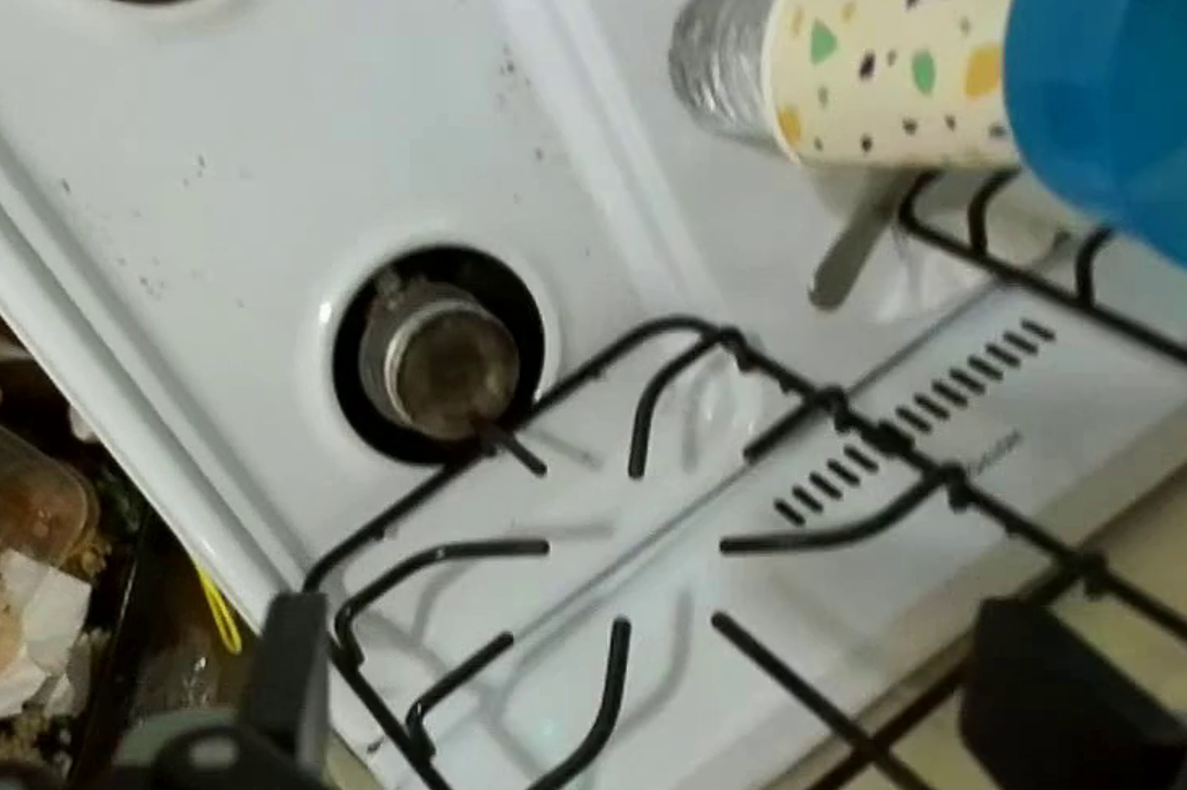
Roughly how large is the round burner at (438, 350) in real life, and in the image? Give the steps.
Actual size ~ 10.0 cm
Edges: (344, 411), (530, 293)
Size in the image = sqrt((530 - 344)**2 + (411 - 293)**2) = 220 px
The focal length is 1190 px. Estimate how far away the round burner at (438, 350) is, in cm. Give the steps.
Distance = focal length * actual size / size in the image = 1190 * 10.0 / 220 = 54.1 cm
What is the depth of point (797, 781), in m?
0.529
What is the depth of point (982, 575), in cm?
50.8
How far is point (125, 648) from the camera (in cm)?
65.0
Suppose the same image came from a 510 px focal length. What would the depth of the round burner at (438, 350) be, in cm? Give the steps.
Distance = focal length * actual size / size in the image = 510 * 10.0 / 220 = 23.2 cm
